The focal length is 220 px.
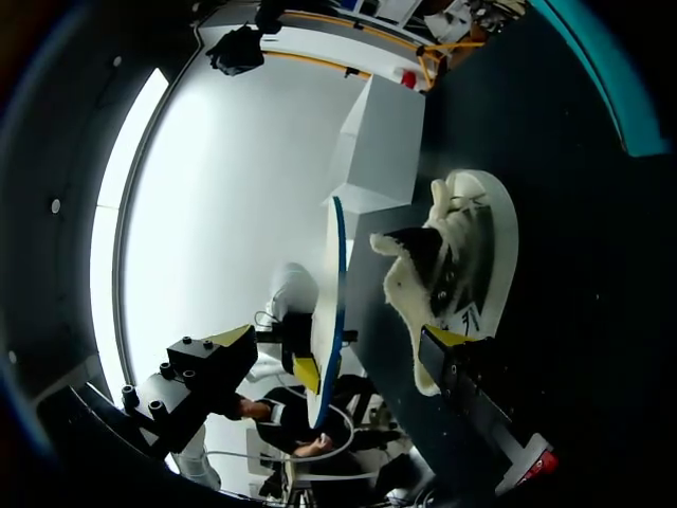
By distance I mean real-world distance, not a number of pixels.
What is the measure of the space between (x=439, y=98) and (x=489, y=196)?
326mm

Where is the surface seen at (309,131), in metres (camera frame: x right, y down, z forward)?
(-0.237, -0.926, 1.540)

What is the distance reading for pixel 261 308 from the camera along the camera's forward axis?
155.0cm

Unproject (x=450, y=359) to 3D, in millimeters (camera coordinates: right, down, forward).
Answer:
(44, 43, 75)

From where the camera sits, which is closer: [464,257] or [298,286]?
[464,257]

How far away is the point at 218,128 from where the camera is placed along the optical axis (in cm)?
138.9

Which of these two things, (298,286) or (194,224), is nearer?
(298,286)

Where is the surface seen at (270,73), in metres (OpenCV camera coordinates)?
(-0.614, -1.567, 1.432)

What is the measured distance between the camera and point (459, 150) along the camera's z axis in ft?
0.967

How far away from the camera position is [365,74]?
1087mm

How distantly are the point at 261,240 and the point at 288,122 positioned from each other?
3.090ft

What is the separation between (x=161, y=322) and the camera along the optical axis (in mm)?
1371

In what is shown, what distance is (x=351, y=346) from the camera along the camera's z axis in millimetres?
592

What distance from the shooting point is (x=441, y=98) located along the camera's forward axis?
0.351 metres

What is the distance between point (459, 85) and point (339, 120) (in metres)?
1.510

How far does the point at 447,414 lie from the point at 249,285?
5.078ft

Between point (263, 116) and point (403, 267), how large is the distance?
1757 millimetres

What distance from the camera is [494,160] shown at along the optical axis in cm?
22.0

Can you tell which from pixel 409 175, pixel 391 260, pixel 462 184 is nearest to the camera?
pixel 462 184

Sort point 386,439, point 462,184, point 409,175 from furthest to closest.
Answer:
point 386,439, point 409,175, point 462,184

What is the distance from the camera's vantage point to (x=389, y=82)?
0.398m

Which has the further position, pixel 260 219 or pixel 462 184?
pixel 260 219

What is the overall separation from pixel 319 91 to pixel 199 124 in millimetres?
1046
